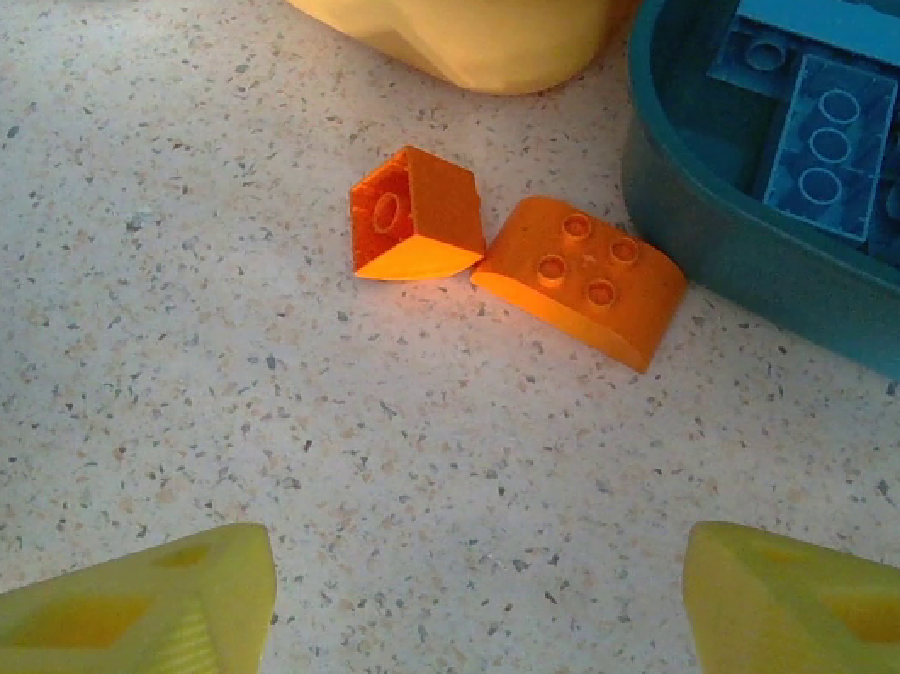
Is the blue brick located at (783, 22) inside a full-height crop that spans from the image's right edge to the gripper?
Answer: Yes.
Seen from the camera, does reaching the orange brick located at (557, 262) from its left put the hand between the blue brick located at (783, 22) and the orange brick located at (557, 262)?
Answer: No.
